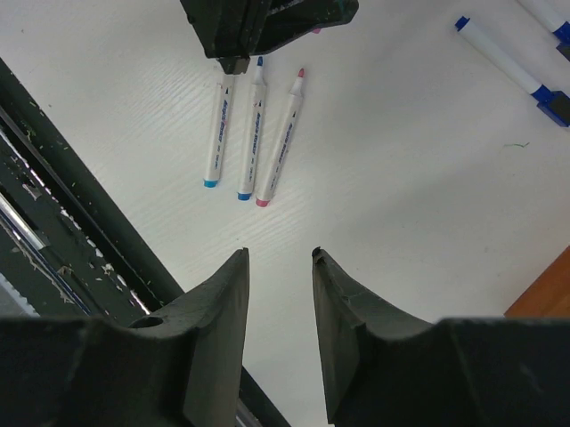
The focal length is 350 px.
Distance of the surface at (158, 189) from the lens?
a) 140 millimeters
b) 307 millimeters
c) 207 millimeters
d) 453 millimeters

b

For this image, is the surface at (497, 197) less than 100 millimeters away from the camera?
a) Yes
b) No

b

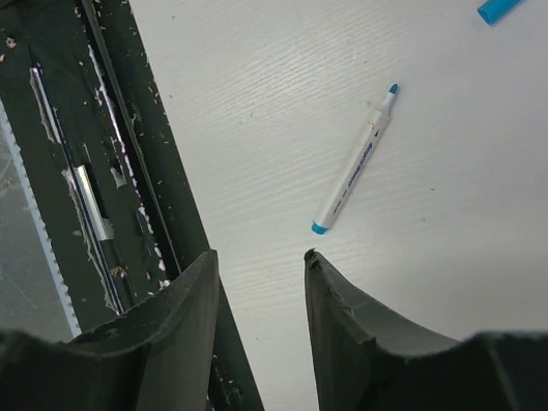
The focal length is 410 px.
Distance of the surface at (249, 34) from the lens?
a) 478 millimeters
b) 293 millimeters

b

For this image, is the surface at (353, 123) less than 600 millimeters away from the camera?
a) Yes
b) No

a

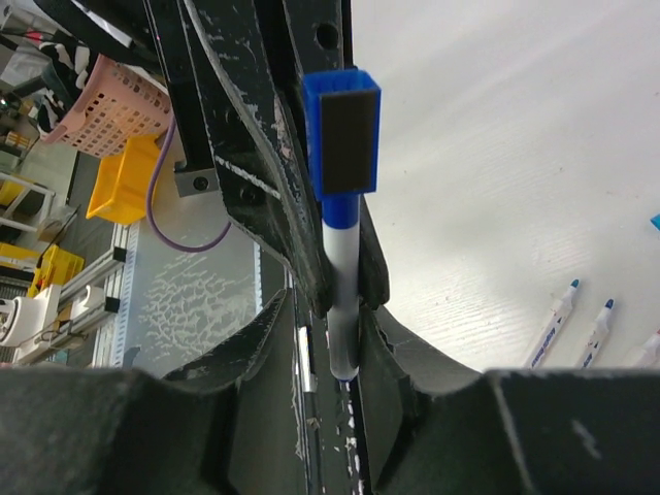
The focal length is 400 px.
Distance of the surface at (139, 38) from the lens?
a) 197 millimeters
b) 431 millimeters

a

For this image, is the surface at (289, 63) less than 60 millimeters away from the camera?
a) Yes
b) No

b

